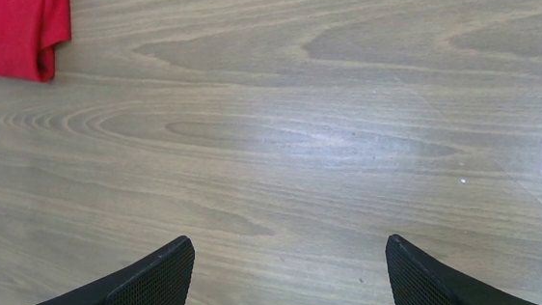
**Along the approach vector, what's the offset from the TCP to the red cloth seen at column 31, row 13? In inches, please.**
13.2

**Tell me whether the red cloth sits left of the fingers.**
yes

